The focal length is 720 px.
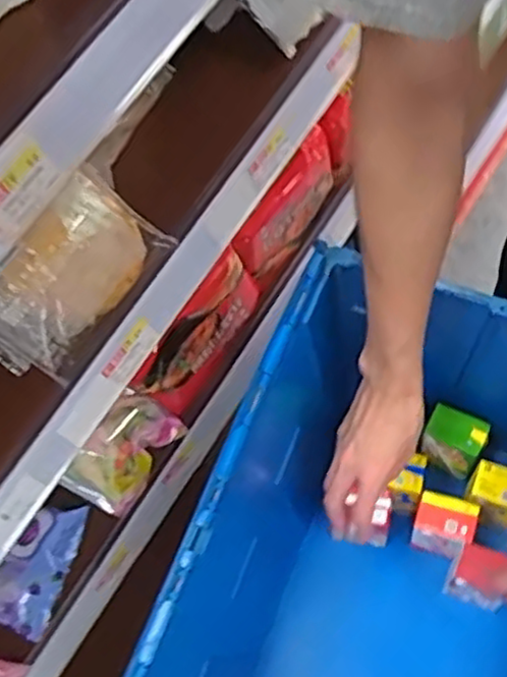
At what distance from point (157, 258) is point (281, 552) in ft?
1.063

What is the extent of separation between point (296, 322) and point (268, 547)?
0.235 meters

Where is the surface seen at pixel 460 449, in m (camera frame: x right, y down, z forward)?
(0.226, 0.123, 0.747)

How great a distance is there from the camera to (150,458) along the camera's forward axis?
0.881 metres

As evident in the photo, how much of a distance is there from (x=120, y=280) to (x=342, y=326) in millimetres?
209

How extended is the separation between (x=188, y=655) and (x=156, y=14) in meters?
0.484

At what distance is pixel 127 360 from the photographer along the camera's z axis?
27.11 inches

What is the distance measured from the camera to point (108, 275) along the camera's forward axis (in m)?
0.666

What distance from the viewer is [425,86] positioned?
44.1 cm

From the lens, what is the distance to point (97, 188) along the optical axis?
0.653m

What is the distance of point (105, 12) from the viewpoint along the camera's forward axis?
0.528 metres

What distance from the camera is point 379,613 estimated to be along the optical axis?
84.3 centimetres

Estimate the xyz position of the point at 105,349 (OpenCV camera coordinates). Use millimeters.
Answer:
(-125, 16, 674)

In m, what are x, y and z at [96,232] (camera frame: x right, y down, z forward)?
(-0.125, -0.082, 0.655)

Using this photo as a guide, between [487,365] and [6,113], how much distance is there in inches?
17.93

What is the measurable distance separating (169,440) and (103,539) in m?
0.136

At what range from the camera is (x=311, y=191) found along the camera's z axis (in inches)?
37.40

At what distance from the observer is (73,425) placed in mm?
663
